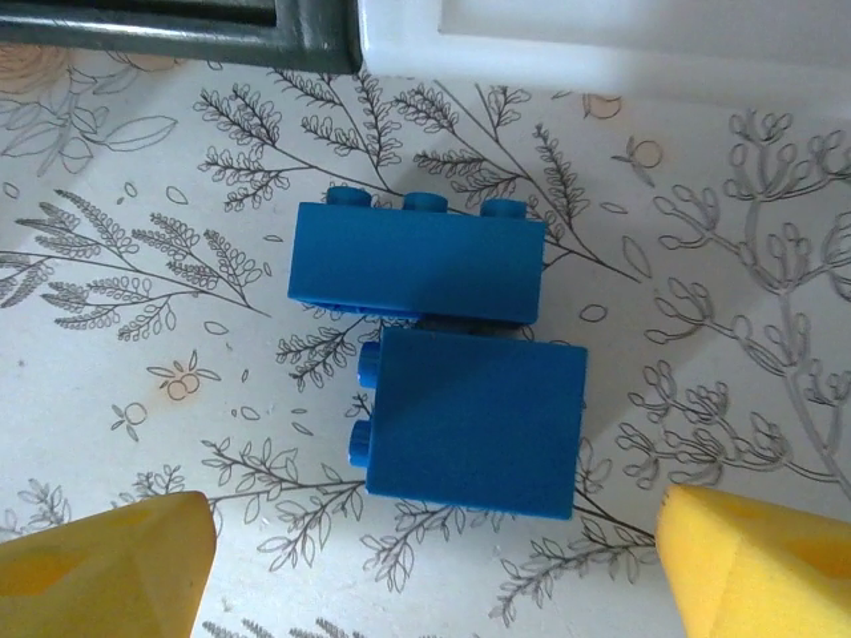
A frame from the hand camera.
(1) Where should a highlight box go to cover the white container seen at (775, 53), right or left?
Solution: Right
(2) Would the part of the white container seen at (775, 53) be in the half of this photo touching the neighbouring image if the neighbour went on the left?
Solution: No
